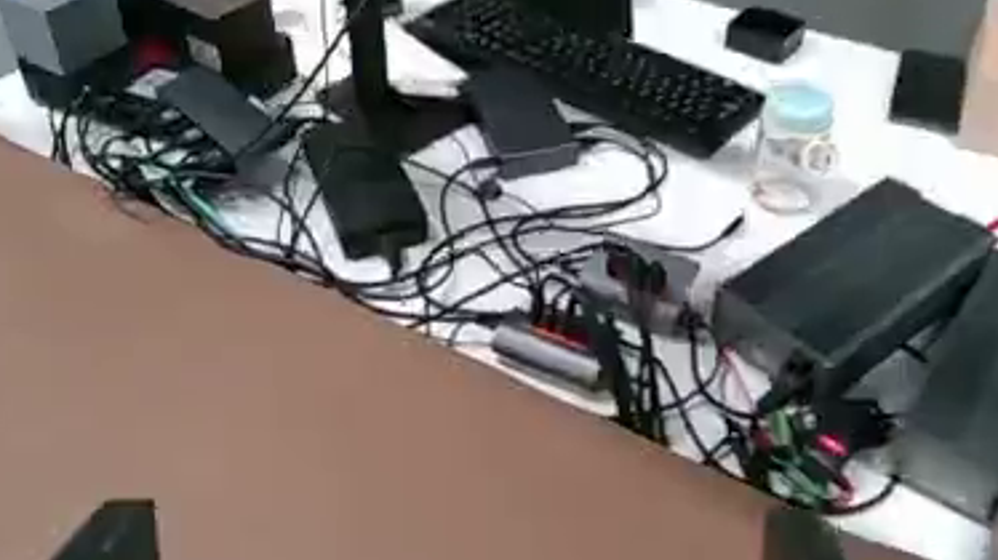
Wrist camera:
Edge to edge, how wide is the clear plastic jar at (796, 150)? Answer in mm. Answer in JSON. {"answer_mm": 75}
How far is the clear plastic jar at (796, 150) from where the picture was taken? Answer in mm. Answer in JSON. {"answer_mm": 986}
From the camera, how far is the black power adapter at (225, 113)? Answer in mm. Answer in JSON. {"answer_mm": 1063}
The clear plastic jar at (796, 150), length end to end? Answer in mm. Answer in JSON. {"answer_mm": 127}
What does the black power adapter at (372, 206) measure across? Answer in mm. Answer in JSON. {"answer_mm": 78}
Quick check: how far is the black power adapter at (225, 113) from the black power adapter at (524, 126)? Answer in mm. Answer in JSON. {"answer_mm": 311}
